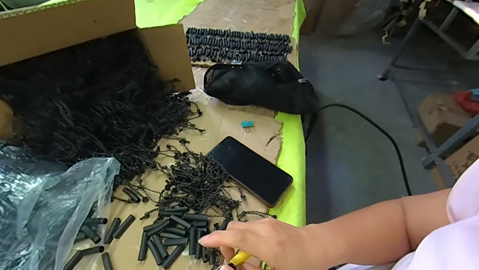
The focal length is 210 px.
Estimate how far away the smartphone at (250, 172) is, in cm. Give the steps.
Opposite edges: (217, 143), (282, 195)
Actual span across the view ≈ 16.0 cm
Apparent span = √((282 - 217)² + (195 - 143)²) = 83 px
Depth = focal length × actual span / apparent span = 210 × 16.0 / 83 = 40.5 cm
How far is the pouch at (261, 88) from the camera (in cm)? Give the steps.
Opposite edges: (203, 76), (316, 93)
Actual span across the view ≈ 27.9 cm
Apparent span = √((316 - 203)² + (93 - 76)²) = 114 px
Depth = focal length × actual span / apparent span = 210 × 27.9 / 114 = 51.4 cm
